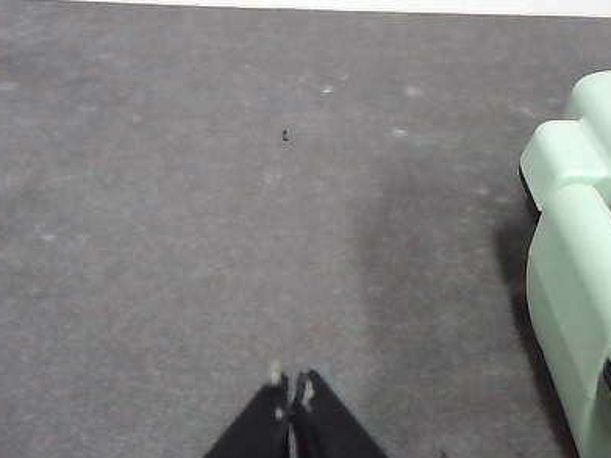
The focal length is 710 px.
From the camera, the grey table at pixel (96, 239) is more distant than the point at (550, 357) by 87 mm.
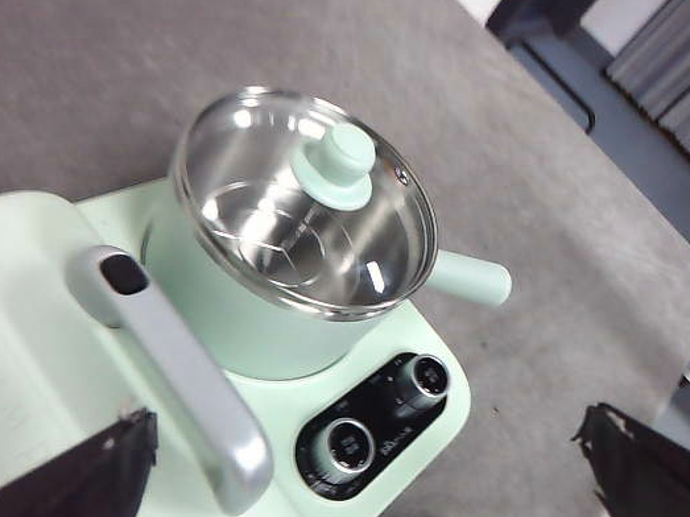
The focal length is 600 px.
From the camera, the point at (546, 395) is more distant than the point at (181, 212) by 241 mm.
